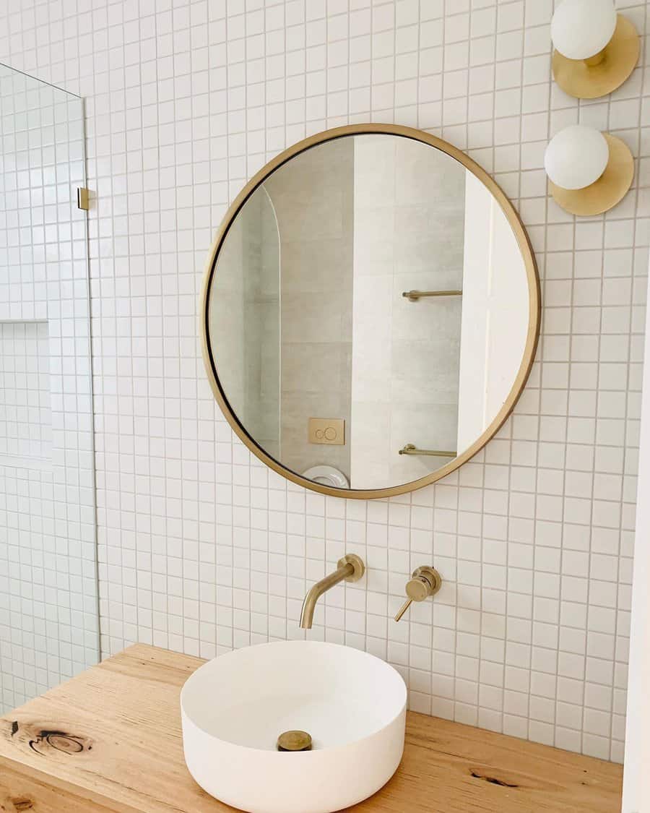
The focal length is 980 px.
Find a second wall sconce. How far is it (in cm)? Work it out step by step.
Pixel: (588, 170)
Edge pixels: (555, 136), (619, 201)
Apparent size = sqrt((619 - 555)^2 + (201 - 136)^2) = 91 px
Actual size: about 15.8 cm
Depth = focal length * actual size / apparent size = 980 * 15.8 / 91 = 170.2 cm
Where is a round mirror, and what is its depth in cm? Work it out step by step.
Pixel: (370, 310)
Edge pixels: (344, 495), (396, 128)
Apparent size = sqrt((396 - 344)^2 + (495 - 128)^2) = 371 px
Actual size: about 73.0 cm
Depth = focal length * actual size / apparent size = 980 * 73.0 / 371 = 192.8 cm
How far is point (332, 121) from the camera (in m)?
1.97
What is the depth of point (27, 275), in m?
2.17
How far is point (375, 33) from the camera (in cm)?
191.0
